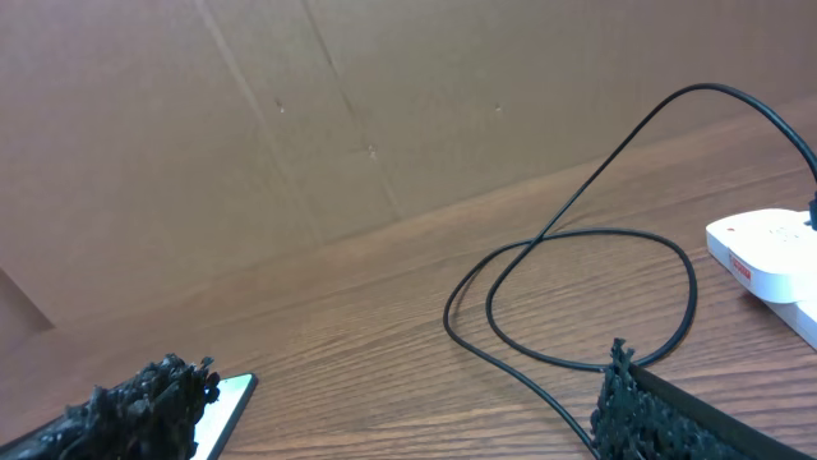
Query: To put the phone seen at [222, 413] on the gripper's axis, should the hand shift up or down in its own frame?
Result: It's down.
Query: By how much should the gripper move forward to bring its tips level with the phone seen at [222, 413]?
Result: Around 21.5 centimeters forward.
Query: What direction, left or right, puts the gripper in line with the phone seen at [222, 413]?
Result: I'd say left.
